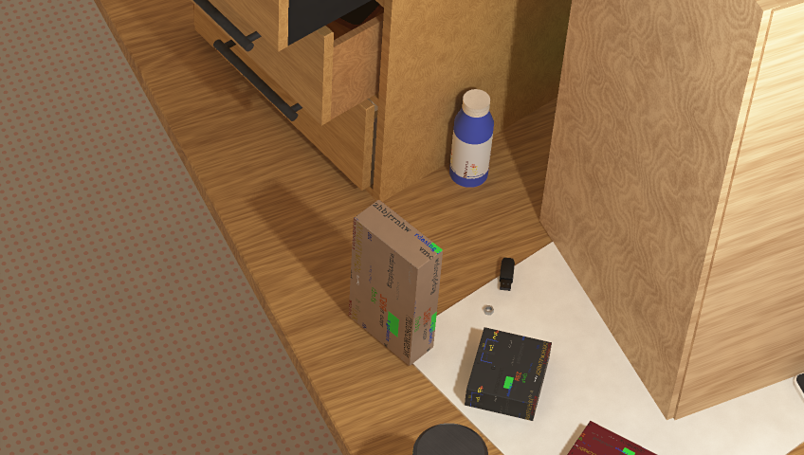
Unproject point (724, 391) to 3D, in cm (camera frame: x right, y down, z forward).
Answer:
(33.7, 17.2, 244.9)

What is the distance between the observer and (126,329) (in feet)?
11.763

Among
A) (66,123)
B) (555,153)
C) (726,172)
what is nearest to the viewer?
(726,172)

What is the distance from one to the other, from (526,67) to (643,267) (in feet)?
1.171

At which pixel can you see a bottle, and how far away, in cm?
(472, 140), 257.9 cm

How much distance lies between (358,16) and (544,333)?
1.313ft

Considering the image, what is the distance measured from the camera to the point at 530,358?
2451mm

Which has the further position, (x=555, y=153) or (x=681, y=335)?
(x=555, y=153)

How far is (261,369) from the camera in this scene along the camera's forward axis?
3550 mm

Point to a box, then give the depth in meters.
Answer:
(507, 373), 2.437 meters

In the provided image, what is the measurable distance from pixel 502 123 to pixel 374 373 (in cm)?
37.8

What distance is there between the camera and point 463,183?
2637 millimetres

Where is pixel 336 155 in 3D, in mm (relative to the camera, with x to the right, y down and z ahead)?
(-74, -80, 2620)

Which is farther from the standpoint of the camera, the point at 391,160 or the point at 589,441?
the point at 391,160

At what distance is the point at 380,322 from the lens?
2467 millimetres

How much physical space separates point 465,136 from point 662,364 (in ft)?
1.155

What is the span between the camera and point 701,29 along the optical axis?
2.099 meters

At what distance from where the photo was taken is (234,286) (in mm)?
3648

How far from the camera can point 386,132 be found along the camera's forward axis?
252.9 cm
